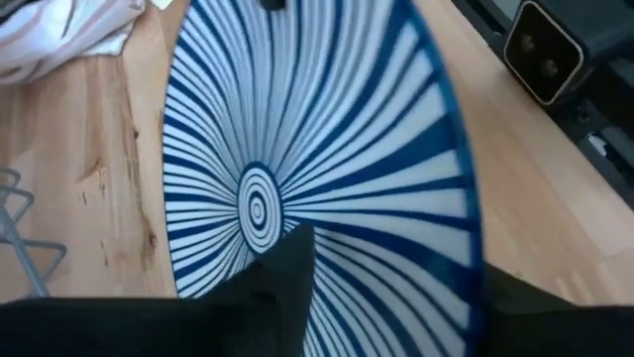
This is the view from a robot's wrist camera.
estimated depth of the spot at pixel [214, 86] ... 5.3 inches.
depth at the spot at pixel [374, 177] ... 3.1 inches.
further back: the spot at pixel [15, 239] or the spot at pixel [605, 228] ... The spot at pixel [15, 239].
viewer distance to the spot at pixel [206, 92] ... 5.5 inches.
